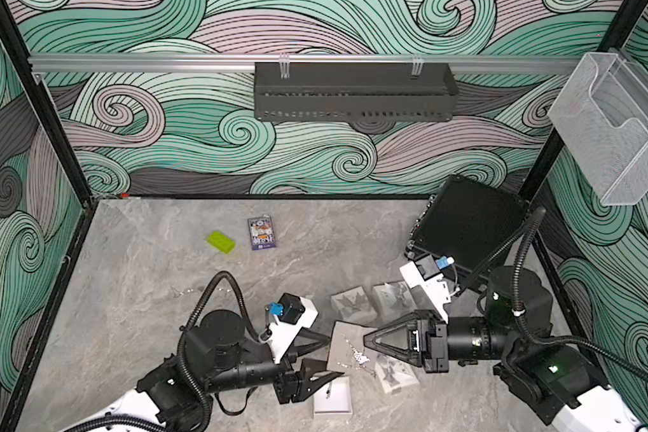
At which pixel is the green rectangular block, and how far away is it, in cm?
(217, 238), 112.5 cm
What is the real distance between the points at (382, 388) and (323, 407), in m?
0.120
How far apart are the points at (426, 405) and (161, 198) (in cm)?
83.3
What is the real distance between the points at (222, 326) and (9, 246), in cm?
61.9
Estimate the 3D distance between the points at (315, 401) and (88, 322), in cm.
51.6
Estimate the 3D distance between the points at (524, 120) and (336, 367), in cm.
83.2
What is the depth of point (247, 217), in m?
1.192
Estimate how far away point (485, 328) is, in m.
0.586
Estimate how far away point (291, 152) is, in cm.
117.6
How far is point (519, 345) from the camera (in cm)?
54.1
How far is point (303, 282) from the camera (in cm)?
106.7
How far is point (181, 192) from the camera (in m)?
1.258
